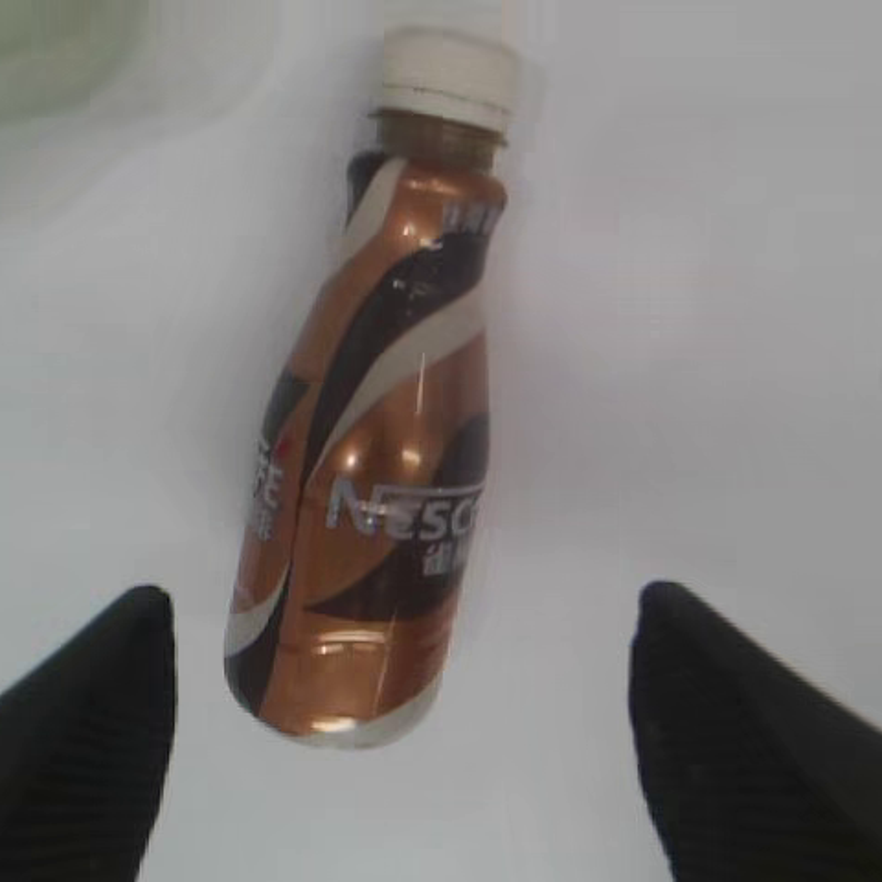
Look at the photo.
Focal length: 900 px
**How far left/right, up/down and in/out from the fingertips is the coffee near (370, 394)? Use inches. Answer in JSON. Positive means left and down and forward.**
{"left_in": 0.3, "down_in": -0.2, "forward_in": 3.4}

